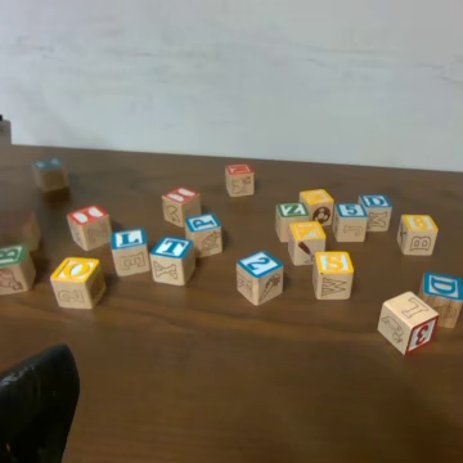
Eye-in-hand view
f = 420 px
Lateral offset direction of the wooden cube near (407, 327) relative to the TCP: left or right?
right
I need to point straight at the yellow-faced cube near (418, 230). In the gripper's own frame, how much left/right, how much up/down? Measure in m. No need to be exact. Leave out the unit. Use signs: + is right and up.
0.13, -0.10
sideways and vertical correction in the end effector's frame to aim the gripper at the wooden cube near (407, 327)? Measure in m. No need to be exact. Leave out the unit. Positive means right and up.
0.09, -0.12
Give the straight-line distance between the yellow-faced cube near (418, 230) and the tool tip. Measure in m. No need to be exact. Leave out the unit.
0.34
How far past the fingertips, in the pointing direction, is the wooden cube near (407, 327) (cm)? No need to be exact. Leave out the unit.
17
